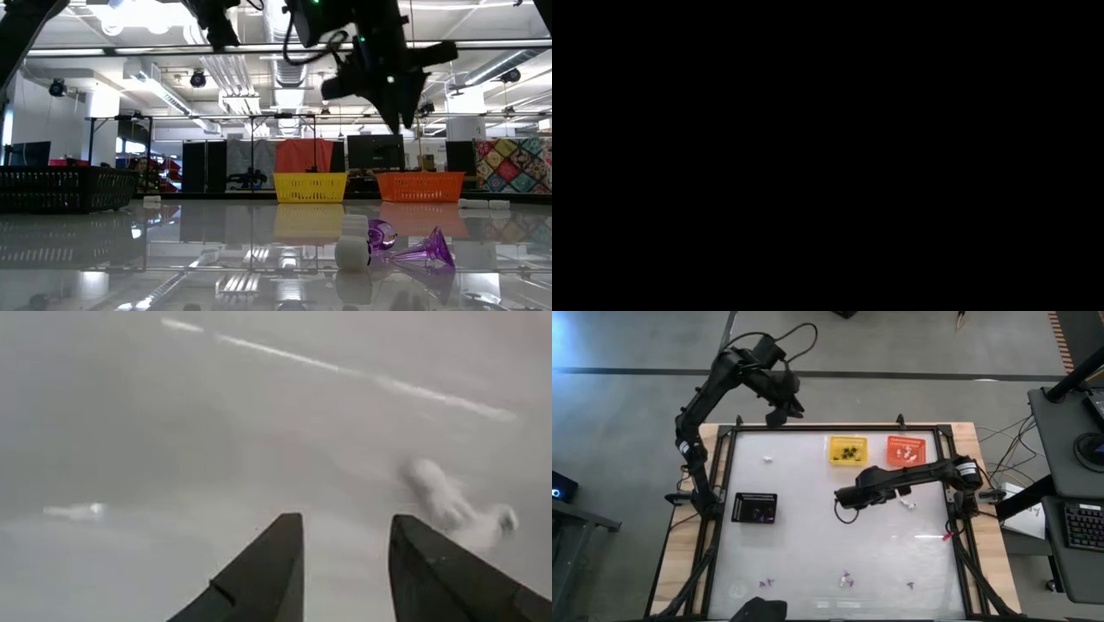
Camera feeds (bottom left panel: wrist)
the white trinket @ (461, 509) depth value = 24.3 cm
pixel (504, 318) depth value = 24.4 cm
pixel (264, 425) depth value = 21.5 cm
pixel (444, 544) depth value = 9.1 cm
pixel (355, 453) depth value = 22.9 cm
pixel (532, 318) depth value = 24.9 cm
